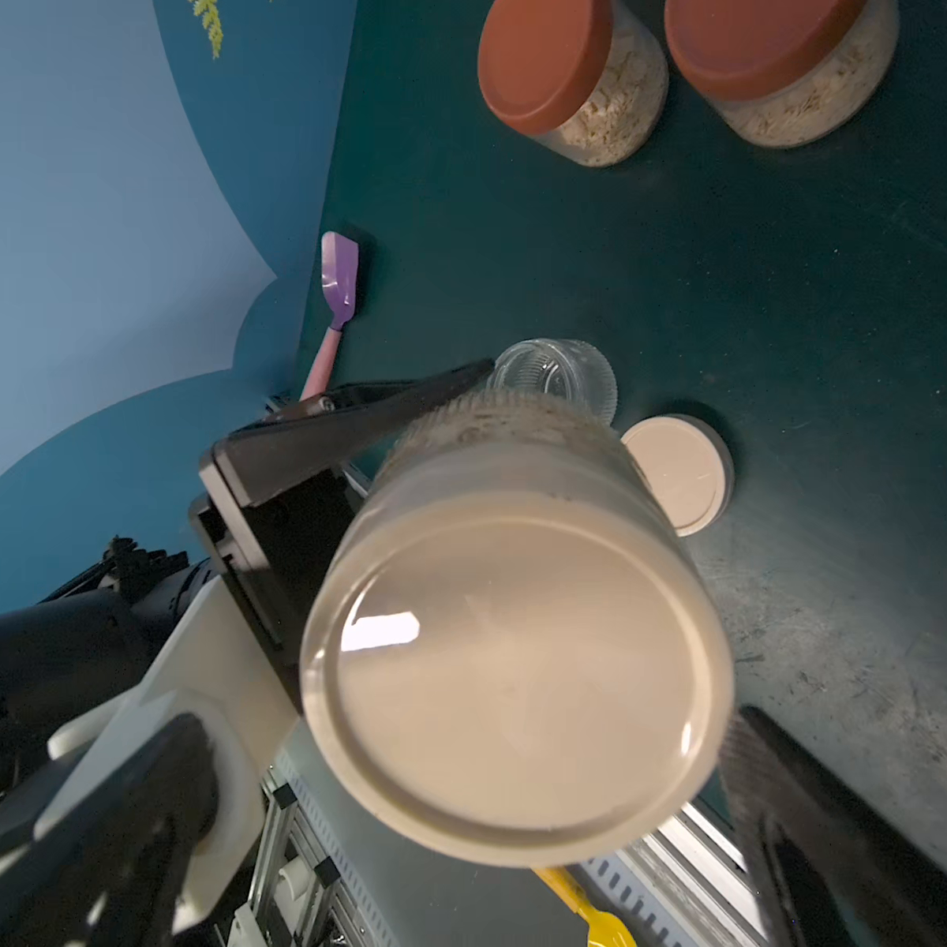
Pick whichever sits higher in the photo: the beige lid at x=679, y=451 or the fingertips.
The beige lid at x=679, y=451 is higher in the photo.

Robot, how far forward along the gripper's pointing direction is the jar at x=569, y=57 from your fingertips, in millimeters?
Roughly 286 mm.

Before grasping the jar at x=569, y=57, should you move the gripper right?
Yes.

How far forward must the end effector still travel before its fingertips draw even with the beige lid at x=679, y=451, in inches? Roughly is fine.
Something like 10 in.

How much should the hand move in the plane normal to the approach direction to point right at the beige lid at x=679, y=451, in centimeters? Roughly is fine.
Move 15 cm right and 8 cm down.

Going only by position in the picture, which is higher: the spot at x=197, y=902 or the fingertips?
The fingertips are higher in the picture.

